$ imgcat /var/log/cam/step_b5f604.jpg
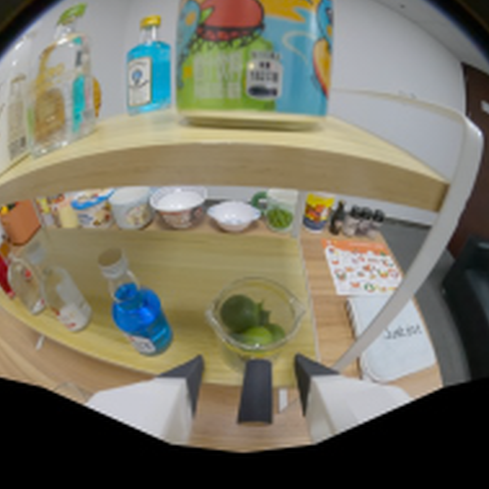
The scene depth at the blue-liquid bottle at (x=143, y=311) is fourteen centimetres.
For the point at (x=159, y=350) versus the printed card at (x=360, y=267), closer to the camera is the point at (x=159, y=350).
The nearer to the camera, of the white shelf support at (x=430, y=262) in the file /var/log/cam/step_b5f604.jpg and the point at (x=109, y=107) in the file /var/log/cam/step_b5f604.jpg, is the white shelf support at (x=430, y=262) in the file /var/log/cam/step_b5f604.jpg.
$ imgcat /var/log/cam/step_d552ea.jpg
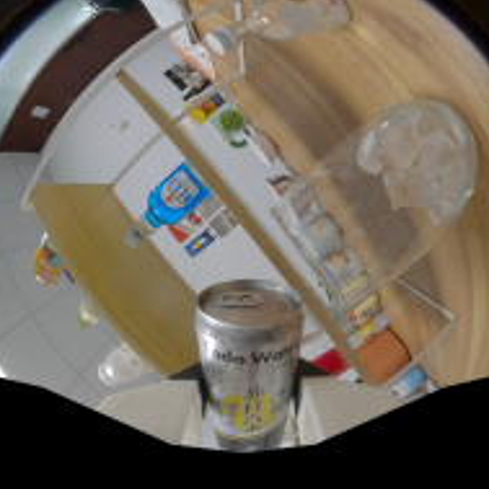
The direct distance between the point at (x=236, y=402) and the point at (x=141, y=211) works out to two hundred twenty centimetres.
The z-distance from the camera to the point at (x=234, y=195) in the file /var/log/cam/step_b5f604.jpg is two hundred six centimetres.
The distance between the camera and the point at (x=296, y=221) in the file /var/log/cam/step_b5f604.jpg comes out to twenty-eight centimetres.
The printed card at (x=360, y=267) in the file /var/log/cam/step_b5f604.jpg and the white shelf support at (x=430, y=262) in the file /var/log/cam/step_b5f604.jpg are forty-nine centimetres apart.
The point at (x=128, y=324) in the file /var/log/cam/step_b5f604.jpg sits thirteen centimetres from the camera.
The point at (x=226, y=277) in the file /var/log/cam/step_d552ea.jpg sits two hundred twelve centimetres from the camera.
